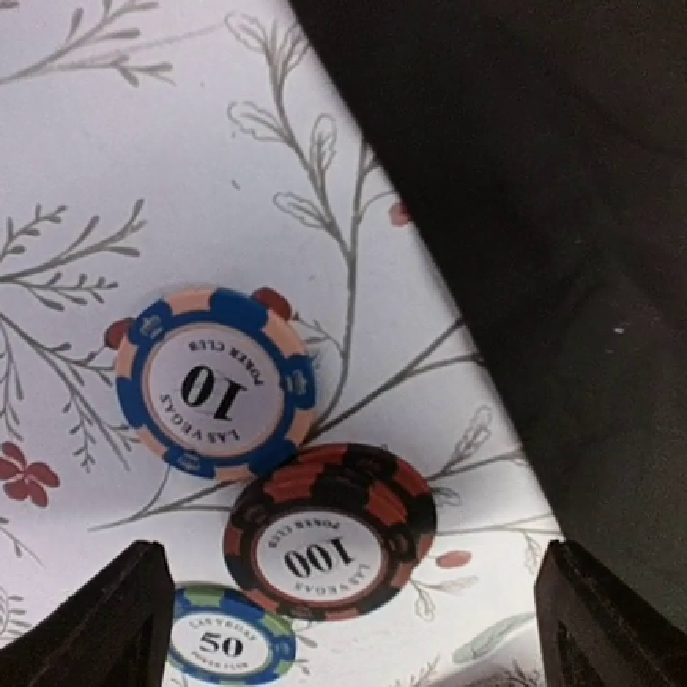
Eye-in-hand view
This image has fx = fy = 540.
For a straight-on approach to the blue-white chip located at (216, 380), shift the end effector 0.03 metres left and 0.03 metres up.
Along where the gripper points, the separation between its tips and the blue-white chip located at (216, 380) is 0.02 metres.
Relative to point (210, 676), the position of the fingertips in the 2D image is higher.
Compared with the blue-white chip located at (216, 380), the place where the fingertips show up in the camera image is lower.
